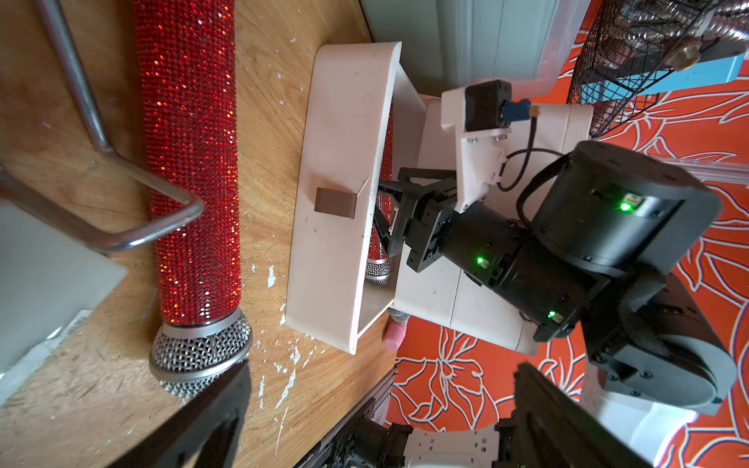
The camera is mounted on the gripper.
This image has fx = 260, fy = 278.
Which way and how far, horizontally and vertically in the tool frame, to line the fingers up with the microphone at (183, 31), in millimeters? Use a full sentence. Aligning the claw with the microphone at (183, 31) in the gripper's own frame takes 88 mm left and 109 mm up.
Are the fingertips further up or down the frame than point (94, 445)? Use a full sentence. In the frame, the fingertips appear further up.
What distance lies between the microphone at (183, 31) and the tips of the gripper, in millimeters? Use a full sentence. Distance from the claw tips to the microphone at (183, 31) is estimated at 162 mm.
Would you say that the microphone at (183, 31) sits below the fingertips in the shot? No.
